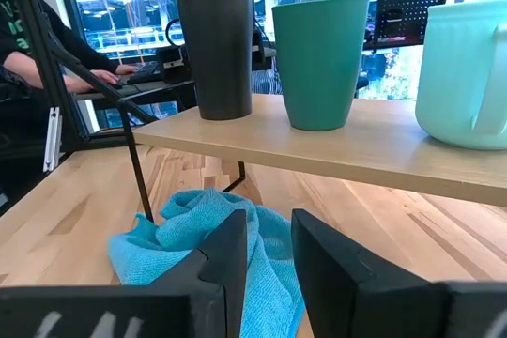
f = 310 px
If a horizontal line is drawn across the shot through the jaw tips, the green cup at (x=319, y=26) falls above it.
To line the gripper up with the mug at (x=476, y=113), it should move 13.9 centimeters right and 2.2 centimeters up.
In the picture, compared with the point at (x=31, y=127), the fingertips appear lower.
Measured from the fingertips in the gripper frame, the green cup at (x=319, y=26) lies 4.7 centimeters right, 7.6 centimeters up and 15.6 centimeters forward.
